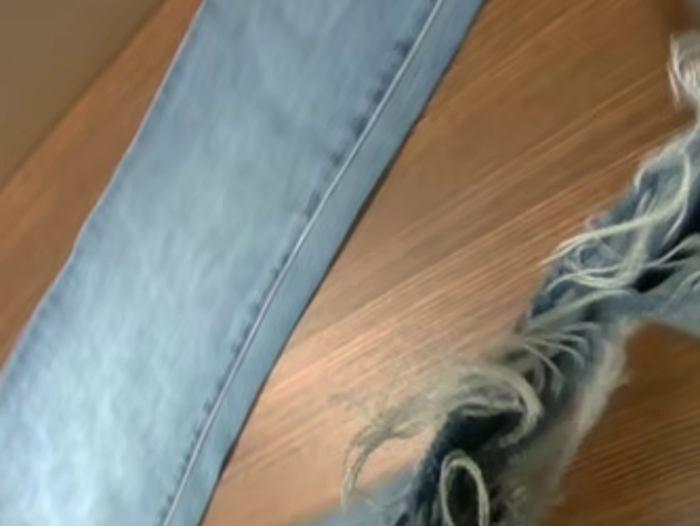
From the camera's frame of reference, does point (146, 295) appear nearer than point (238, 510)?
No

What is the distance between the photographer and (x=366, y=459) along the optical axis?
376 mm

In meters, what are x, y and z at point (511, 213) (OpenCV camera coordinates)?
(0.078, -0.024, 0.320)

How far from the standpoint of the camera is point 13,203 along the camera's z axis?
55.8 centimetres

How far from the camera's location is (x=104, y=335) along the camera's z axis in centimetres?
50.5

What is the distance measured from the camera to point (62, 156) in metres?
0.520

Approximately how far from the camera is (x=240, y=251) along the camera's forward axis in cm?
42.4

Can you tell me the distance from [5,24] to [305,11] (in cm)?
17.0

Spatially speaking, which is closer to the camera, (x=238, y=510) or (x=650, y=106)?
(x=650, y=106)

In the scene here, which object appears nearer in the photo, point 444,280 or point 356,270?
point 444,280

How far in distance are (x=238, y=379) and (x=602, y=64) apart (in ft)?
0.907

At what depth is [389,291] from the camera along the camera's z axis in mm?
363

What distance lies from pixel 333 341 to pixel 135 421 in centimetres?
18.4

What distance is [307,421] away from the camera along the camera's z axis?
39.9cm

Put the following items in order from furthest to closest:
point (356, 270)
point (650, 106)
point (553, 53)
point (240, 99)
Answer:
point (240, 99)
point (356, 270)
point (553, 53)
point (650, 106)

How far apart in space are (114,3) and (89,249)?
168 millimetres

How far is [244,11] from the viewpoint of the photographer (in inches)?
16.26

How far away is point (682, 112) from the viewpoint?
27.3 centimetres

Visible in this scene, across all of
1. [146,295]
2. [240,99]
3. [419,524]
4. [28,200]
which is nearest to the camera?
[419,524]

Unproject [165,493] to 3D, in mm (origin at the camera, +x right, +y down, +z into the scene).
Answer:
(-123, 156, 477)

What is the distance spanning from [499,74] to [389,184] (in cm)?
7.9

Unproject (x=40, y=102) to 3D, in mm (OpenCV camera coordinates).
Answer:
(-202, -106, 491)

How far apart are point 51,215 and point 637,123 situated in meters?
0.420
